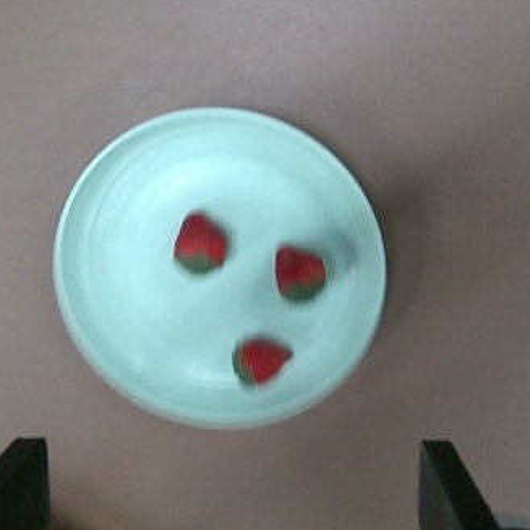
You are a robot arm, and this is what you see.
**Question:** Which is physically smaller: the mint-green plate at 158,326, or the red strawberry at 200,250?
**Answer:** the red strawberry

**Question:** Which way sideways should the mint-green plate at 158,326 move so that it sits halfway across the photo horizontally?
**Answer:** right

**Question:** Along the camera's axes, how far is it from the red strawberry at 200,250 to the mint-green plate at 158,326 in each of left/right, up/down and forward/back? Use inches.
**Answer:** left 1.2 inches, down 2.0 inches, forward 1.6 inches

